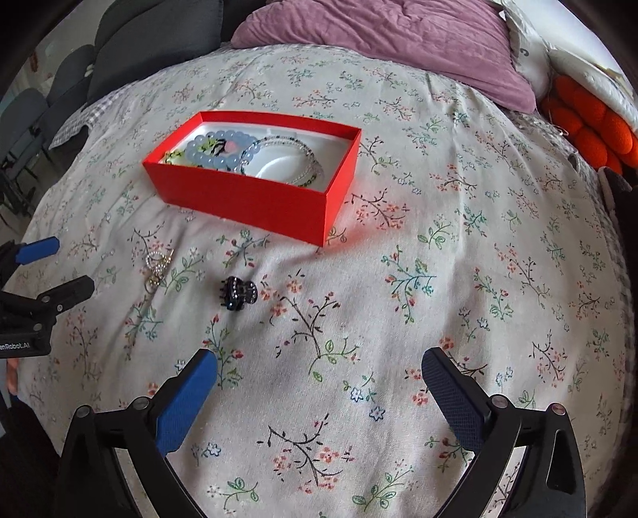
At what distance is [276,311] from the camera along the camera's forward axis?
0.529 ft

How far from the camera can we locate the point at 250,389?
13.6 cm

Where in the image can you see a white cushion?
(530, 60)

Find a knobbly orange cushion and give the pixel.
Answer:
(595,123)

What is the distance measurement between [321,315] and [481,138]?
33.9 centimetres

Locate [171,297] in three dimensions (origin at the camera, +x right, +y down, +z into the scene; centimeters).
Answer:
(-11.5, 1.3, 16.5)

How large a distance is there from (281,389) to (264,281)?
75 mm

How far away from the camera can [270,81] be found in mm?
283

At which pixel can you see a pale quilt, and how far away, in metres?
[459, 247], 0.190 metres

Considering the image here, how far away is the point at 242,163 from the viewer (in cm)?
17.1

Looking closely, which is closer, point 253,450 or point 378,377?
point 253,450

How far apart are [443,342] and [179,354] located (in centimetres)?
18.7

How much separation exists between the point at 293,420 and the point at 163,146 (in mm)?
255

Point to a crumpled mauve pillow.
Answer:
[391,44]

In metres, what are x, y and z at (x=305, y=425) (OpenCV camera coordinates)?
(-0.009, 0.086, 0.127)

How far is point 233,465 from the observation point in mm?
112

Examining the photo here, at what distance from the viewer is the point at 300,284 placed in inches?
6.69

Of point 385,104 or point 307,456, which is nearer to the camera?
point 307,456

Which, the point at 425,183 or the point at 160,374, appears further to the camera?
the point at 425,183

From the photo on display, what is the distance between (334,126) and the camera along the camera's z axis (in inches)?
7.09

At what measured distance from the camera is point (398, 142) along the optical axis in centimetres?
24.2
